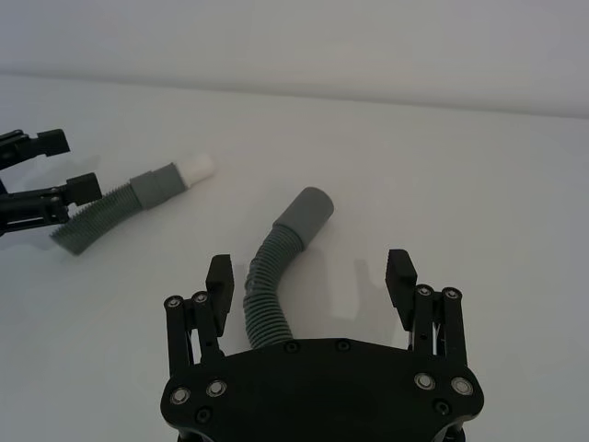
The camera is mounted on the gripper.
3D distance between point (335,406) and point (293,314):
0.15 metres
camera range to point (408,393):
0.10 metres
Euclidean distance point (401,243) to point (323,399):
0.19 metres
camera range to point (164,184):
0.30 metres
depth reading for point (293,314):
0.25 metres
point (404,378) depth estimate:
0.10 metres
